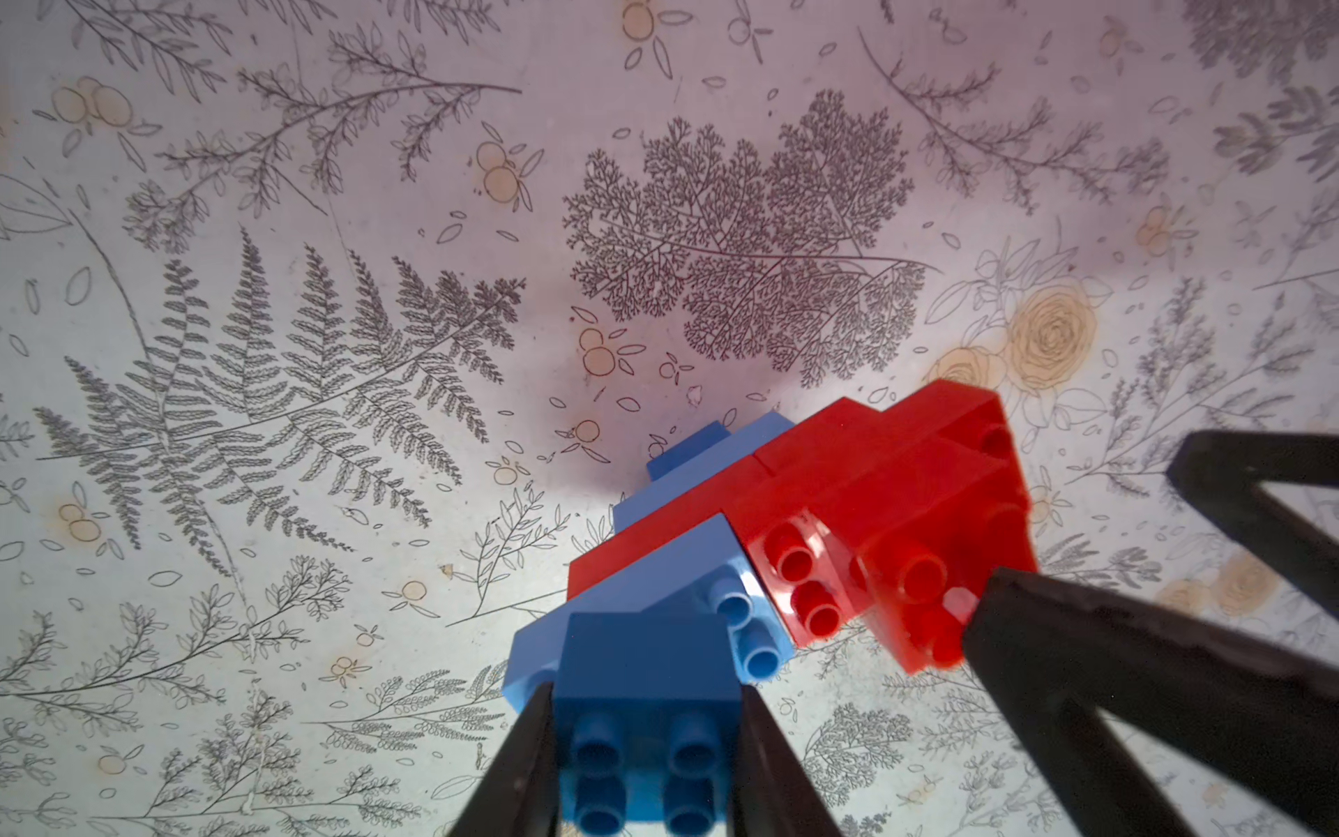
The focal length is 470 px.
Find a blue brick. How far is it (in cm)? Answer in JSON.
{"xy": [648, 687], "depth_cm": 7.7}
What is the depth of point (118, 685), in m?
0.166
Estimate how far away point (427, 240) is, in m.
0.139
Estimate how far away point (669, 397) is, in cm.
16.1
